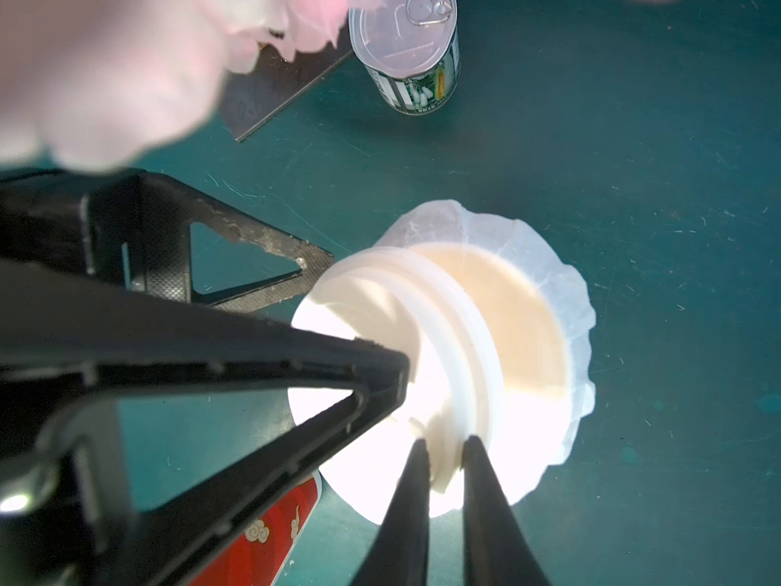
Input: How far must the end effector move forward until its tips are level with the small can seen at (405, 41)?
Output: Around 8.4 inches
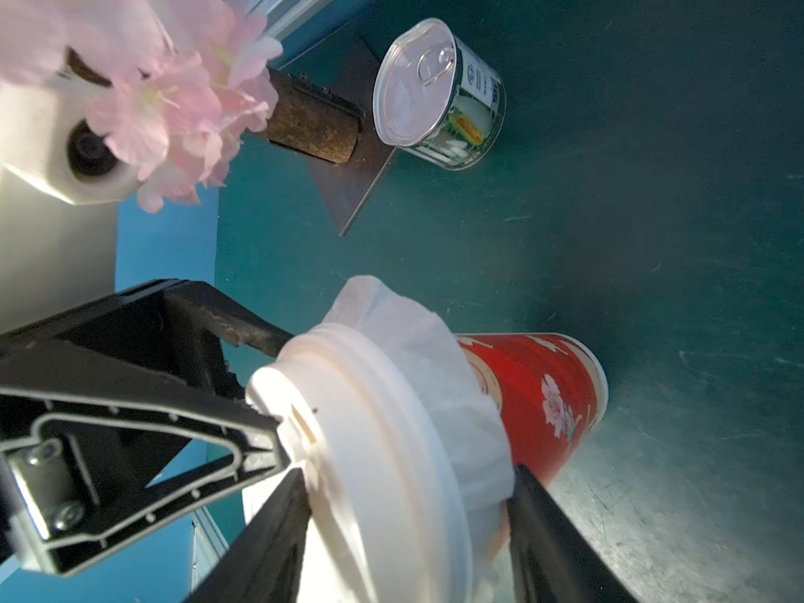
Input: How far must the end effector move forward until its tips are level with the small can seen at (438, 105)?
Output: Around 7.4 inches
